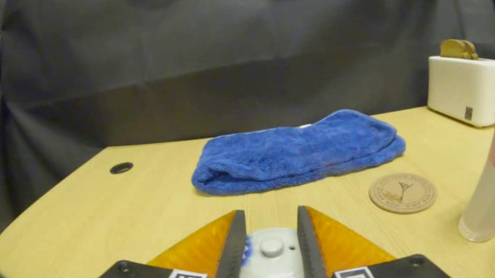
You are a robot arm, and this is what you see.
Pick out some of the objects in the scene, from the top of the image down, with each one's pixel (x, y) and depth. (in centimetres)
blue towel: [344, 141], 39.0 cm
round wooden coaster: [402, 193], 25.7 cm

